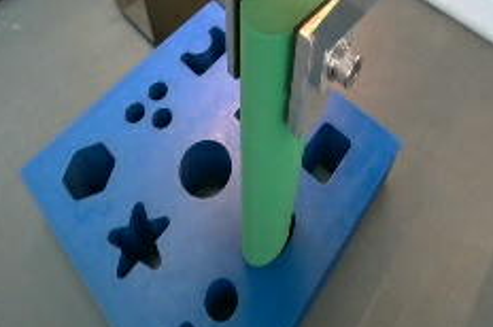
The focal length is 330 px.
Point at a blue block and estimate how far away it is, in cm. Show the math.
Position in the image: (141, 194)
Endpoints: (76, 124), (311, 299)
Span in the image = √((311 - 76)² + (299 - 124)²) = 293 px
Real span ≈ 22.9 cm
Depth = focal length × real span / span in the image = 330 × 22.9 / 293 = 25.8 cm
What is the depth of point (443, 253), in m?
0.29
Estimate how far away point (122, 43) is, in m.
0.41
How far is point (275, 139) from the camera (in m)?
0.15
